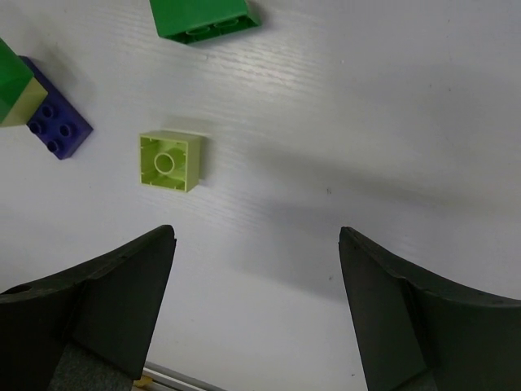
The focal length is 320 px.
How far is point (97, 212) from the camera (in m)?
0.24
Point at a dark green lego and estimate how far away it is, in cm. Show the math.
Position in the image: (204, 17)
Edges: (155, 21), (259, 21)
Size in the image = 259 - 155 = 104 px
Real size ≈ 5.2 cm
Depth = focal length × real size / size in the image = 320 × 5.2 / 104 = 16.0 cm
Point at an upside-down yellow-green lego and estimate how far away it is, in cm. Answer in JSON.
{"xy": [170, 160], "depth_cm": 19.8}
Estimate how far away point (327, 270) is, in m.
0.21
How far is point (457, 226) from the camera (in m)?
0.19
